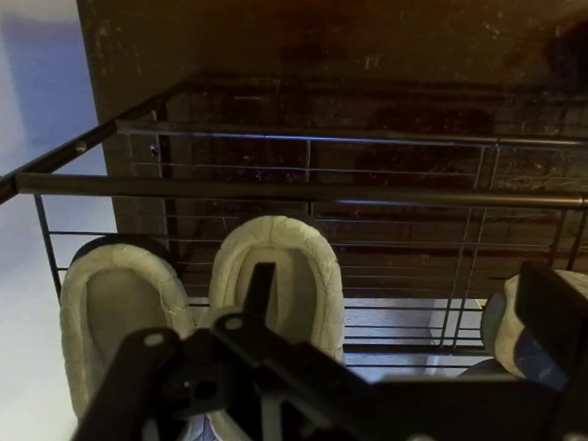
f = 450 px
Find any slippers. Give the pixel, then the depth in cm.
column 125, row 294, 31.1 centimetres
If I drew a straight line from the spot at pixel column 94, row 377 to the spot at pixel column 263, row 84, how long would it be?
40.0 centimetres
